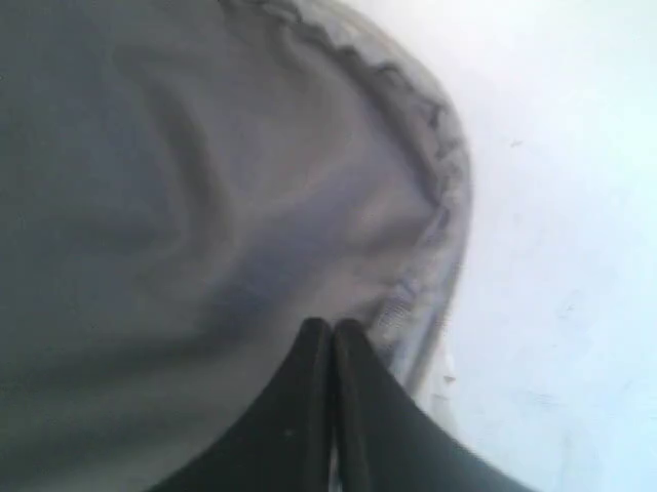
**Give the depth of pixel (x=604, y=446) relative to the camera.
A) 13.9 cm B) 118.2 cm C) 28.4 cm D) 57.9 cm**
C

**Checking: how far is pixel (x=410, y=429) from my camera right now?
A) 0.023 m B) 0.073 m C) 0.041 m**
B

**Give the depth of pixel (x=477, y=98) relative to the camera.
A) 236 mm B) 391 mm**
A

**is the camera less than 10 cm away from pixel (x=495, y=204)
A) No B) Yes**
A

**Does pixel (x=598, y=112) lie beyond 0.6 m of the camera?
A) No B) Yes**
A

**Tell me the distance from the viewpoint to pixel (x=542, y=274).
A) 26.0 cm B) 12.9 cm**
A

